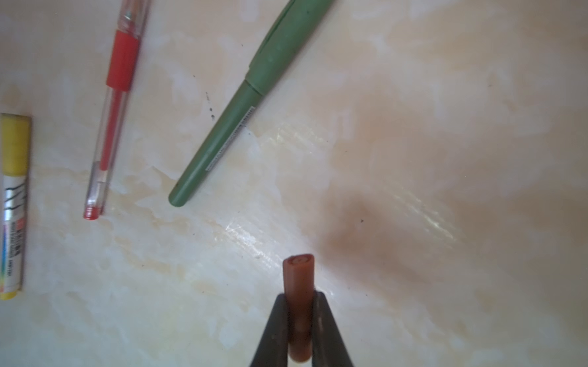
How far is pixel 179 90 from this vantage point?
13.0cm

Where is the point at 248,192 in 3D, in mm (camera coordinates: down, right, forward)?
(5, -26, 129)

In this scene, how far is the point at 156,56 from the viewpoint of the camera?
131 mm

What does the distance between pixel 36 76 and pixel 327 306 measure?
9.02 inches

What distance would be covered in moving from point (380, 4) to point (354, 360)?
17.5 centimetres

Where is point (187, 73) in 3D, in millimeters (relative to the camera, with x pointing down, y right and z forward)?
(-59, -61, 127)

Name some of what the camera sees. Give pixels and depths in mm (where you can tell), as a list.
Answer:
- red pen (114,120): 140 mm
- yellow-capped white pen (13,202)
- dark green pen (239,102): 113 mm
- maroon-brown pen cap (299,281): 83 mm

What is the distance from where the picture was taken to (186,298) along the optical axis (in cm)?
15.0

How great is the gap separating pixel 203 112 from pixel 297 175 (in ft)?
0.213

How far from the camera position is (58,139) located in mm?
156

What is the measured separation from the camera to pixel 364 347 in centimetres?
12.6

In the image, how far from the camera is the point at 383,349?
0.406ft

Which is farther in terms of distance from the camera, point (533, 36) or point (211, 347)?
point (211, 347)

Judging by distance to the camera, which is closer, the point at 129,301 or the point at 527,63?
the point at 527,63

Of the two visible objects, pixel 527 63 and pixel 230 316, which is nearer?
pixel 527 63

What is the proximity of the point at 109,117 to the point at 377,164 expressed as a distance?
164 millimetres

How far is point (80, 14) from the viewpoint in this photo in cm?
13.8

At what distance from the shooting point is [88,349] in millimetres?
178
